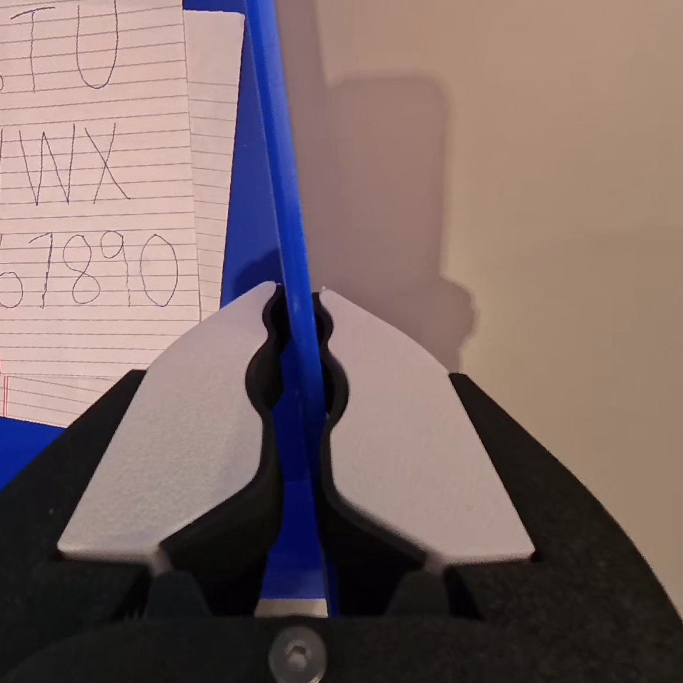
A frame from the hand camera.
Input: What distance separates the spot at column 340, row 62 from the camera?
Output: ~7.0 in
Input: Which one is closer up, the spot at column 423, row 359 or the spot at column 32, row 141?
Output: the spot at column 423, row 359
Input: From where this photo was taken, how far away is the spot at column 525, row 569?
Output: ~2.5 in
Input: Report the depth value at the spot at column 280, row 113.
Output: ~3.7 in
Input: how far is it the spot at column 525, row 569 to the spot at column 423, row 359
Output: ~1.8 in
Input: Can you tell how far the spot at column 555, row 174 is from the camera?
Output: ~7.2 in
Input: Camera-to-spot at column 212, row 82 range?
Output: ~6.9 in
